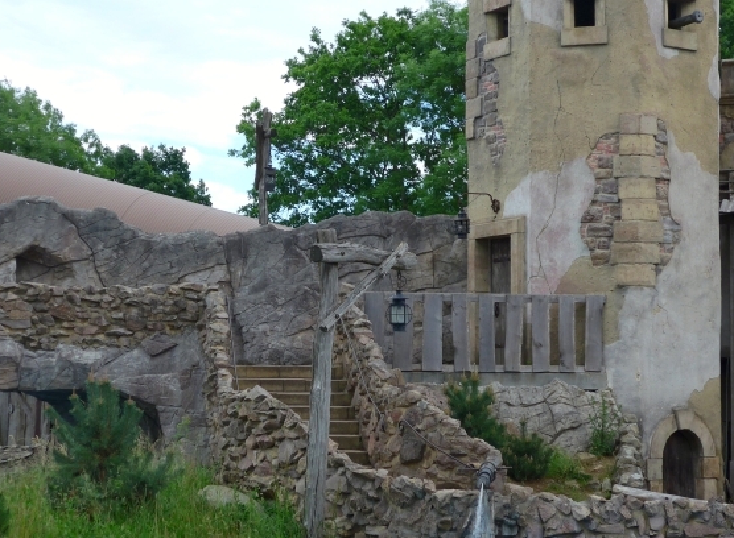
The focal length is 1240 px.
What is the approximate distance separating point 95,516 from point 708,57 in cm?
1122

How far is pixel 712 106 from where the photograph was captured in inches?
704

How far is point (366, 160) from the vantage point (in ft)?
97.1

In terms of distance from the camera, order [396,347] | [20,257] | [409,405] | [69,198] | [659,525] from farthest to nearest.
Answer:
1. [69,198]
2. [20,257]
3. [396,347]
4. [409,405]
5. [659,525]

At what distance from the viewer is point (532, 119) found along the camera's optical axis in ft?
57.1

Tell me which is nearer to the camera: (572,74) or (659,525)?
(659,525)

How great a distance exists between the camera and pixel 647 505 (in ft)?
36.0

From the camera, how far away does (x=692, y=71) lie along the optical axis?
695 inches

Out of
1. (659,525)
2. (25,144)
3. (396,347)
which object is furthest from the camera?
(25,144)

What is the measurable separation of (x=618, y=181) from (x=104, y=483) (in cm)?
861

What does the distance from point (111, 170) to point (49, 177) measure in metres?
12.2

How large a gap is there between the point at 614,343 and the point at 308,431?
6003 mm

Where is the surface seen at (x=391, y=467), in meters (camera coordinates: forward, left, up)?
(12.82, -0.25, -2.06)

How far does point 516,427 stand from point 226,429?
12.4 ft

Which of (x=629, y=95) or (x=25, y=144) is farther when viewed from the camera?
(x=25, y=144)

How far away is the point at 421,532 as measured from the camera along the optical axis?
37.2 ft

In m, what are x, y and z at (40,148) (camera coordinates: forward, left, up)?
(40.78, 10.84, 4.01)

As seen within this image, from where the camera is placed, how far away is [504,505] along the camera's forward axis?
434 inches

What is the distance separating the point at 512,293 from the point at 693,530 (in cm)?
693

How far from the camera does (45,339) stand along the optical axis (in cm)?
1784

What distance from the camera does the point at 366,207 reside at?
1166 inches

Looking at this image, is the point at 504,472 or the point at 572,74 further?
the point at 572,74

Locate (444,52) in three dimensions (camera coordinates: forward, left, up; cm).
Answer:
(2956, -183, 515)
